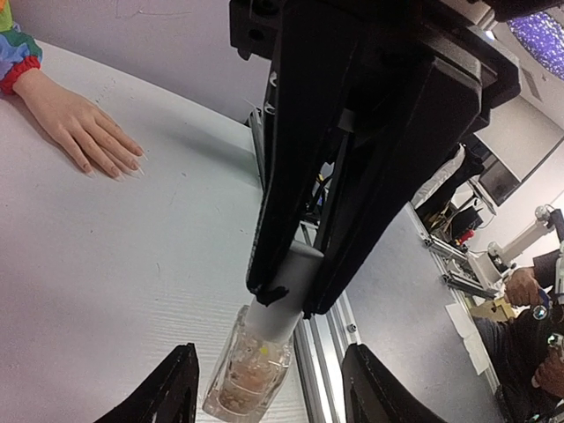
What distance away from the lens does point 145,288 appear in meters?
0.245

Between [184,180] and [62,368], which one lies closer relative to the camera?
[62,368]

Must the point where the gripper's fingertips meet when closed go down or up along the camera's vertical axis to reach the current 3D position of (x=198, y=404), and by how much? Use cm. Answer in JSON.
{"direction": "down", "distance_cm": 10.6}

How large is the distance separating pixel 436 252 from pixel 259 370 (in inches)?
31.90

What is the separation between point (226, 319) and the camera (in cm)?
27.2

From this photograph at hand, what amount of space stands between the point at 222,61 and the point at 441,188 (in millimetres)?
1295

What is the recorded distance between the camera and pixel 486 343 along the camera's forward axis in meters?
0.721

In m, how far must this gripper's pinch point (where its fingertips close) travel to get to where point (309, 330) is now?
0.234

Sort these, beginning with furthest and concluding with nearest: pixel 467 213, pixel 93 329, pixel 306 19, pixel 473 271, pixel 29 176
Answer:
pixel 467 213 > pixel 473 271 > pixel 29 176 > pixel 93 329 > pixel 306 19

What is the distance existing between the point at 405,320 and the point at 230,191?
34.4 cm

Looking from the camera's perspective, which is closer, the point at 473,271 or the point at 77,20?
the point at 77,20

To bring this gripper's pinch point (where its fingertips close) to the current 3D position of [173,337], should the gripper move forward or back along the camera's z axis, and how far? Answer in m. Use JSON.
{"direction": "forward", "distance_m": 0.134}

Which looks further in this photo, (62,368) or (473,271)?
(473,271)

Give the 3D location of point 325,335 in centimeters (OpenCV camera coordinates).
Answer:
(5.8, 14.6, 31.5)

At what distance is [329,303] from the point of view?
0.268 feet

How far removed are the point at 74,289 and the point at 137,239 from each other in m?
0.085

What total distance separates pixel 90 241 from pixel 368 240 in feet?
0.836

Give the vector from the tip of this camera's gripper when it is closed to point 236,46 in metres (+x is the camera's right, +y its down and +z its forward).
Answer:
(-0.016, -0.118, 0.019)

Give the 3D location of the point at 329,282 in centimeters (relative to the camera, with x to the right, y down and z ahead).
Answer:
(1.5, 2.1, 7.9)

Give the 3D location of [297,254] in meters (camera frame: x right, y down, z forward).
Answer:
(0.006, 0.013, 0.083)

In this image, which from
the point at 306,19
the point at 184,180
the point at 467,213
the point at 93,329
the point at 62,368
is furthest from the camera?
the point at 467,213

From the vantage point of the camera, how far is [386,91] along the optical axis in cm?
8.5

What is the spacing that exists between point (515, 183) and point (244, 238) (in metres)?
5.513

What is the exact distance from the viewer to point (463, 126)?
0.068 metres

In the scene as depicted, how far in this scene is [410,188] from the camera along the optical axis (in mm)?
72

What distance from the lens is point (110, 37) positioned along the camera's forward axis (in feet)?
1.439

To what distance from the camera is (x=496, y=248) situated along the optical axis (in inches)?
31.21
